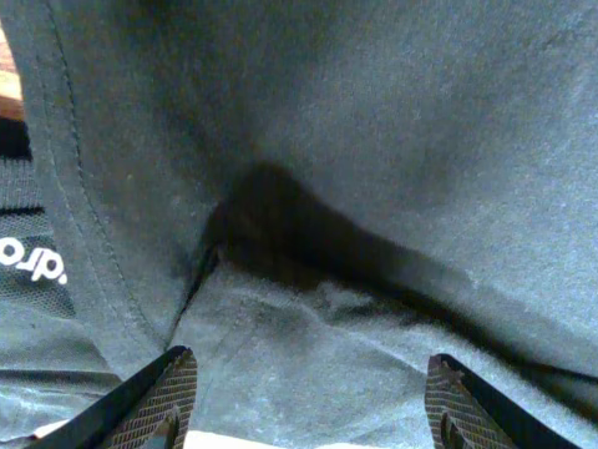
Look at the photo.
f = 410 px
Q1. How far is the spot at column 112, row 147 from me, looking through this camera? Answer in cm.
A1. approx. 10 cm

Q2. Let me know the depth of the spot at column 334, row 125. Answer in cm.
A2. approx. 10 cm

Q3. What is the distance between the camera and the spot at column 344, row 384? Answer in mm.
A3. approx. 148 mm

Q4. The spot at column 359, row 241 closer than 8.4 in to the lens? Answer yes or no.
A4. yes

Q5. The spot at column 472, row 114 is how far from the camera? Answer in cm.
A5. approx. 9 cm

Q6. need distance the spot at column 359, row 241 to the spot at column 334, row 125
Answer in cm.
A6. approx. 4 cm

